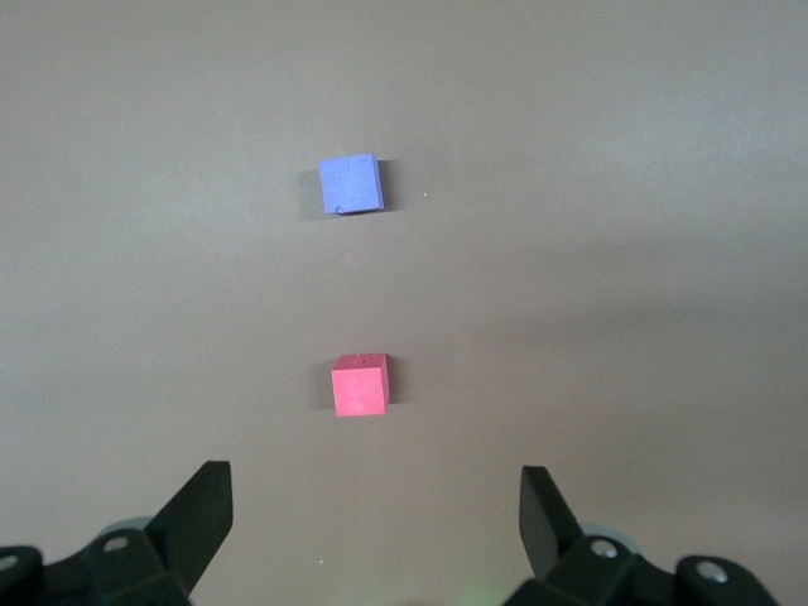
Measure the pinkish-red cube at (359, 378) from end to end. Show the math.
Real span ≈ 7.6 cm
Opposite edges: (358, 354), (361, 414)
Span in the image = √((361 − 358)² + (414 − 354)²) = 60 px
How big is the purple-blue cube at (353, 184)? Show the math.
Real span ≈ 6.5 cm
Opposite edges: (322, 188), (379, 181)
Span in the image = √((379 − 322)² + (188 − 181)²) = 57 px
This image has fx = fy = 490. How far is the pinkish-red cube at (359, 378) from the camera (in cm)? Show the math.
Depth = focal length × real span / span in the image = 490 × 7.6 / 60 = 62.1 cm
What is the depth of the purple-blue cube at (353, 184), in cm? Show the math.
Depth = focal length × real span / span in the image = 490 × 6.5 / 57 = 55.9 cm
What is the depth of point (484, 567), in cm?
68.7
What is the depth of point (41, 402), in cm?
67.0
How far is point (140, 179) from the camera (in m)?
0.608
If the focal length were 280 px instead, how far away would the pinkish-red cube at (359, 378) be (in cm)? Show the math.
Depth = focal length × real span / span in the image = 280 × 7.6 / 60 = 35.5 cm
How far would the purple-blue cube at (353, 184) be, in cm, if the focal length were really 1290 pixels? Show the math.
Depth = focal length × real span / span in the image = 1290 × 6.5 / 57 = 147.1 cm
